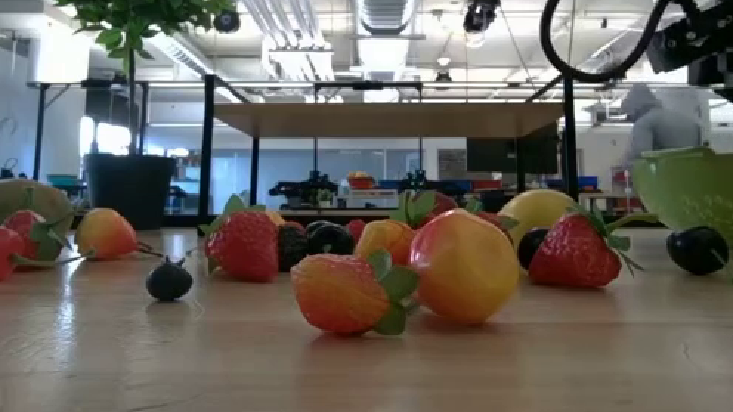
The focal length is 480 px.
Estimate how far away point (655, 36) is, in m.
0.339
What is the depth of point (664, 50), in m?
0.338
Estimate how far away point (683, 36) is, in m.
0.315
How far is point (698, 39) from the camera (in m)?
0.313
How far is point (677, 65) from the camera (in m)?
0.334
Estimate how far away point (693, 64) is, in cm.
41.4
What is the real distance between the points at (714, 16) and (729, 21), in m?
0.009
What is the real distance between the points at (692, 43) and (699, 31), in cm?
0.8
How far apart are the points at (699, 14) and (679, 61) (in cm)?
3.4
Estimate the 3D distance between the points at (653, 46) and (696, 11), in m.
0.038
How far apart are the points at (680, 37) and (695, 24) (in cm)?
1.1
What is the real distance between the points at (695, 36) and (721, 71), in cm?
14.2
